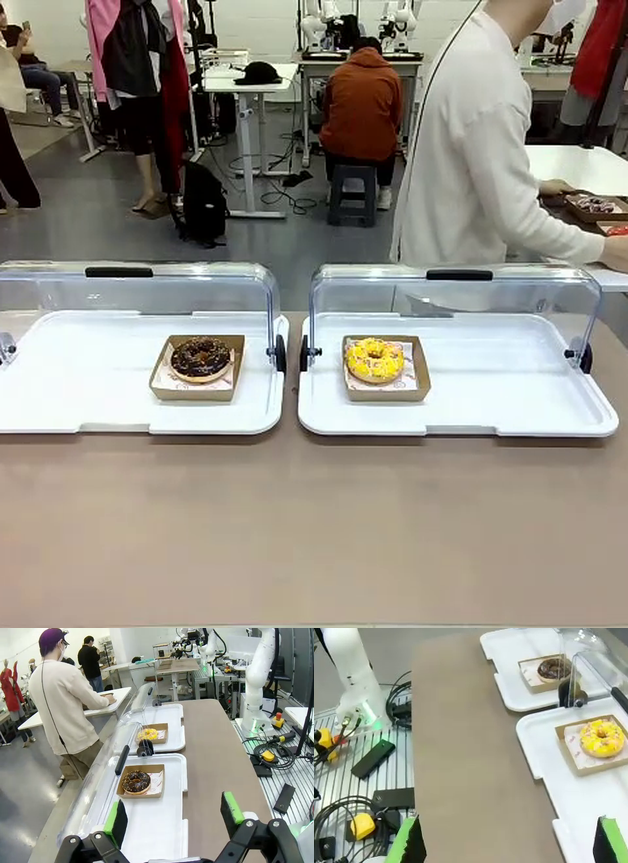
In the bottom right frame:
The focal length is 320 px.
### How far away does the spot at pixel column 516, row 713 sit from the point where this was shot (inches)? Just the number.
30

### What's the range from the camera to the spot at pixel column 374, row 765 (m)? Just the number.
0.94

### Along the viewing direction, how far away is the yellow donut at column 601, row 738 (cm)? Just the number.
64

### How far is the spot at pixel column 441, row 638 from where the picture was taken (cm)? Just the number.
115

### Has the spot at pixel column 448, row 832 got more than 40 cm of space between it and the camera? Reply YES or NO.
YES

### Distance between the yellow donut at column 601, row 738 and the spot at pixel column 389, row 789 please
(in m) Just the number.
0.57

